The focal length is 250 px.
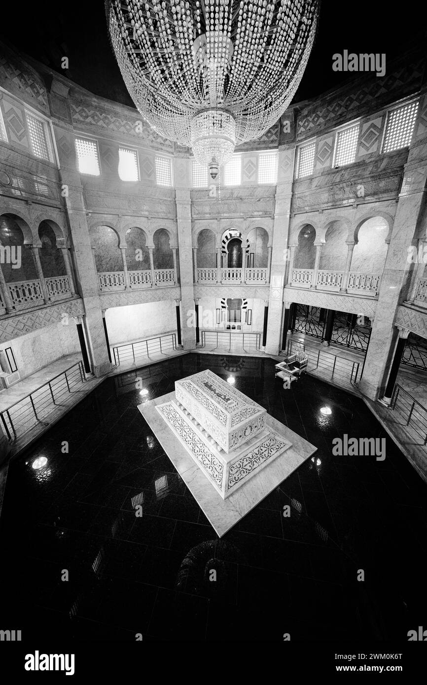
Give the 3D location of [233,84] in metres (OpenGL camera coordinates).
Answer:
(0.35, 4.37, -4.30)

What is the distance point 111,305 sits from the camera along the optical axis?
430 inches

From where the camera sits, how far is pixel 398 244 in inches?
305

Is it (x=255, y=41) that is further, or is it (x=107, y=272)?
(x=107, y=272)

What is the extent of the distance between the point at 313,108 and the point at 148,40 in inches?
348

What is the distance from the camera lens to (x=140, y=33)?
140 inches

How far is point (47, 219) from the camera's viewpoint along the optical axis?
8.28m

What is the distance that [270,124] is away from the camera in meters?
5.31

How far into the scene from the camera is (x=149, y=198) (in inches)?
432

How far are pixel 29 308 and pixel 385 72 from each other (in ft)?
42.1

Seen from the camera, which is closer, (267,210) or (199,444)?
(199,444)

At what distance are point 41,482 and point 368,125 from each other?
14089 millimetres

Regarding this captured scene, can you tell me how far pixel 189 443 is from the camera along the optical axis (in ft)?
22.1

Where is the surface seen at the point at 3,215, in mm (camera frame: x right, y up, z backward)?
(-6554, 3982, -7957)

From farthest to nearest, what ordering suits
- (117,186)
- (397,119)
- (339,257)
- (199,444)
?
(339,257)
(117,186)
(397,119)
(199,444)

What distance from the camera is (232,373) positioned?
10992mm

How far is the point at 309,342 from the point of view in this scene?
46.0 feet

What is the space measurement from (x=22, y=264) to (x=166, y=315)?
25.9 ft

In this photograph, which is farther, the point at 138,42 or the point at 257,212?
the point at 257,212

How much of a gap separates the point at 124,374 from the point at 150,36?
9.81 metres

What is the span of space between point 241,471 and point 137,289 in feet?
28.9

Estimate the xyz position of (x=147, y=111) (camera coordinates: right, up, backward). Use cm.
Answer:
(-130, 451, -498)

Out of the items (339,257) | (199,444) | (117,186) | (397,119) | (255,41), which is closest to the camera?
(255,41)
